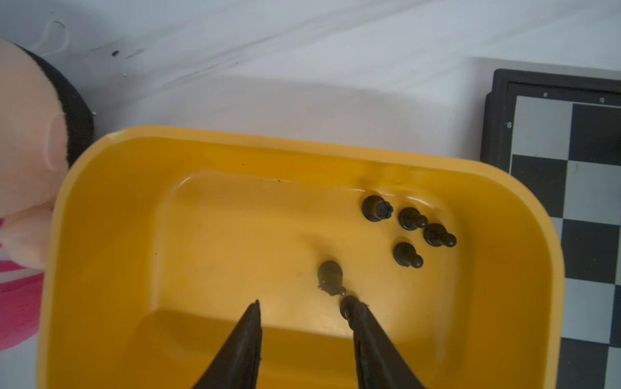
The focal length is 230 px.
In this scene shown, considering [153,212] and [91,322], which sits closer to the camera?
[91,322]

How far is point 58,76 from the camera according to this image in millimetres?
132

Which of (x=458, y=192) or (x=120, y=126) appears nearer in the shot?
(x=458, y=192)

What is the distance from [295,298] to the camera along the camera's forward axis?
17.3cm

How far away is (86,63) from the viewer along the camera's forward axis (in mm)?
177

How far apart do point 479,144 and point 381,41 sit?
0.10m

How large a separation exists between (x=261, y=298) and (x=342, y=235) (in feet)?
0.24

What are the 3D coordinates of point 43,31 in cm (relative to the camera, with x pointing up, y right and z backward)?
(12.2, -21.3, -17.7)

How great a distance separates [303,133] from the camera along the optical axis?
174 mm

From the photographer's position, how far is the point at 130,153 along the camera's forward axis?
0.12m

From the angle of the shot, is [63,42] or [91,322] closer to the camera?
[91,322]

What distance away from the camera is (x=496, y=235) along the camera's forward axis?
0.440 ft

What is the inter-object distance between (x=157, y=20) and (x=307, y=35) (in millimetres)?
119

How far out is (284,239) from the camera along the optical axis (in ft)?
0.56

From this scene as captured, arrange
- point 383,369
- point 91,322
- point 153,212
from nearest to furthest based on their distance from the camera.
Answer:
point 383,369
point 91,322
point 153,212

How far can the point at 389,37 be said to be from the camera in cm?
17.1

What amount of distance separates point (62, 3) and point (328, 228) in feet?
0.88

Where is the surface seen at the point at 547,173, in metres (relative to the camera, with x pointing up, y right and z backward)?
(0.013, 0.155, -0.151)

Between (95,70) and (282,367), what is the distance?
0.26 m

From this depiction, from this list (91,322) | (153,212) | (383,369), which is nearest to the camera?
(383,369)

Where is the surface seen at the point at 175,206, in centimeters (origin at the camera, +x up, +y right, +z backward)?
(-0.8, -10.2, -17.2)

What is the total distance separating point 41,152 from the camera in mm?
120

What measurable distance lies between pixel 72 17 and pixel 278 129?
0.19 metres
